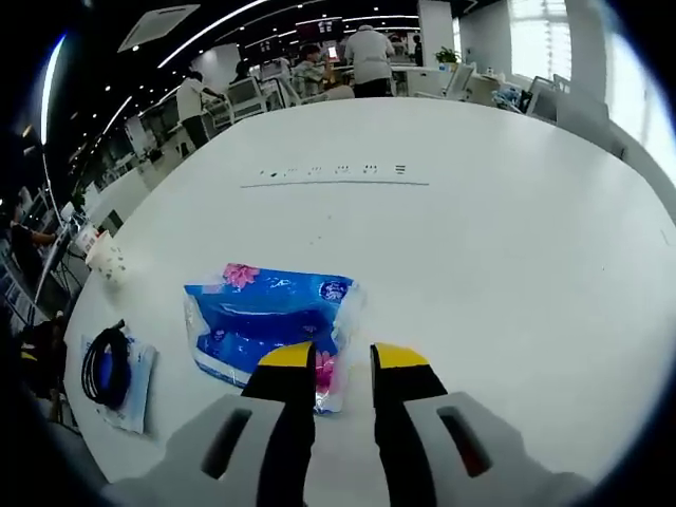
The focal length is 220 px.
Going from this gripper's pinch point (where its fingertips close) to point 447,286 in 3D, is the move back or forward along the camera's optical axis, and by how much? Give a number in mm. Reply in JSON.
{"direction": "forward", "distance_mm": 35}

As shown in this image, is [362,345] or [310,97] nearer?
[362,345]

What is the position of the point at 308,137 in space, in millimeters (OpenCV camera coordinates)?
(-69, -237, 429)

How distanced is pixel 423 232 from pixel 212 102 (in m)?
3.442

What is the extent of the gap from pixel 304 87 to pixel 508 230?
2.365 m

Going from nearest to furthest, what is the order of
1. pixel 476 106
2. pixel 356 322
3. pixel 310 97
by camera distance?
pixel 356 322 → pixel 476 106 → pixel 310 97

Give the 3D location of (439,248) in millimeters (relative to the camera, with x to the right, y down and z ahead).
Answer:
(89, -1, 189)

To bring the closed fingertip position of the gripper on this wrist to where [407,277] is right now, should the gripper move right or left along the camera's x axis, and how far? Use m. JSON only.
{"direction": "right", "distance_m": 0.042}

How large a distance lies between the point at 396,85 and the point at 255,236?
9.161 ft

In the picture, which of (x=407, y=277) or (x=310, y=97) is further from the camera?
(x=310, y=97)

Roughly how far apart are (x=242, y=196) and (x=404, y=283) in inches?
10.34

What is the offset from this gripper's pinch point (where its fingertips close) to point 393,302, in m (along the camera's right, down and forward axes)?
(0.028, -0.016, 0.036)

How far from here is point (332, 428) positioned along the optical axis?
108 mm

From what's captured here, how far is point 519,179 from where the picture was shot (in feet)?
0.804

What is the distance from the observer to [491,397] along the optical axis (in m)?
0.099

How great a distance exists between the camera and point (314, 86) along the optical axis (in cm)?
181.9

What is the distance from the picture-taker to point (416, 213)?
0.732ft

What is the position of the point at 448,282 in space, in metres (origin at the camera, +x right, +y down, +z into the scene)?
(0.086, 0.026, 0.165)

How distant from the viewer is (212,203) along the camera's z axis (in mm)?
318

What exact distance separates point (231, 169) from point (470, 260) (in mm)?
442

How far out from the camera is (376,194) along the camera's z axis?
255 mm

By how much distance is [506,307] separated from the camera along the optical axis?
0.138 metres

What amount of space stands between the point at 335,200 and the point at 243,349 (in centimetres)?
18.8

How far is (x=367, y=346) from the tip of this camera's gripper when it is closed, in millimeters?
21

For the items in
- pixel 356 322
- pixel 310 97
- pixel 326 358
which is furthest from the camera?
pixel 310 97

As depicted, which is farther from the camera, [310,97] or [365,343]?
[310,97]

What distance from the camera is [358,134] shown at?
0.399m
